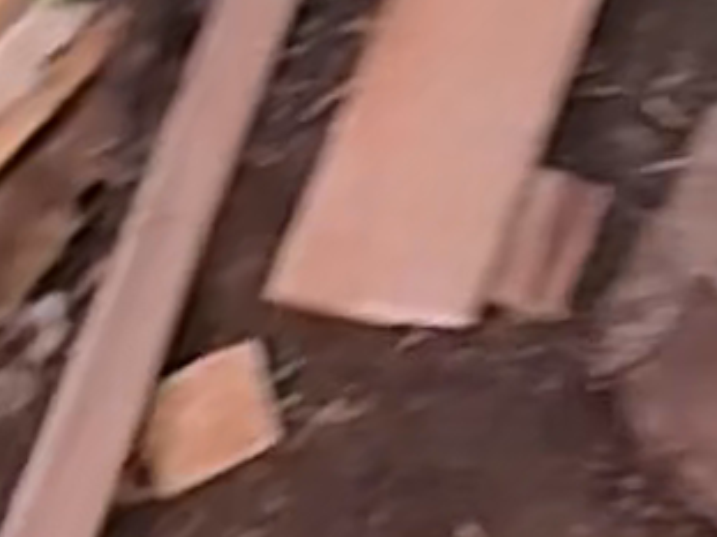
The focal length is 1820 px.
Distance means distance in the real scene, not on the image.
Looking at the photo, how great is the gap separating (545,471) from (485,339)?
7.8 centimetres

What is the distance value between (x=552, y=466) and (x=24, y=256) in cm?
33.3

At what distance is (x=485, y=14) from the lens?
909mm

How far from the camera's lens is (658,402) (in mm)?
761

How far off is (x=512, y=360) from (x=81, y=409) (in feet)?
0.653

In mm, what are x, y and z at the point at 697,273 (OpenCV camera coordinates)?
(125, 2, 665)

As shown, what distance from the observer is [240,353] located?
0.855m

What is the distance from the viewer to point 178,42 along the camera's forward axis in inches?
39.22

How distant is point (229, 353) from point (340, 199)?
91mm

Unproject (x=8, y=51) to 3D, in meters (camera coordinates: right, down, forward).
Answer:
(-0.197, -0.122, 1.037)

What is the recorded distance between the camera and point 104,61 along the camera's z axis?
1008mm

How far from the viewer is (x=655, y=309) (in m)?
0.722

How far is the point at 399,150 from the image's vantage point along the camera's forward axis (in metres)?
0.878

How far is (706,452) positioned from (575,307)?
0.376 ft

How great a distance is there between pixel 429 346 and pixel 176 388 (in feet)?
0.394

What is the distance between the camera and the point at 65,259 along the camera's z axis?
974 mm

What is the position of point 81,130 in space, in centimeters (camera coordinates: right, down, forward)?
(-15.0, -7.5, 99.8)

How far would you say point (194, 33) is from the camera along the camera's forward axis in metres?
0.994
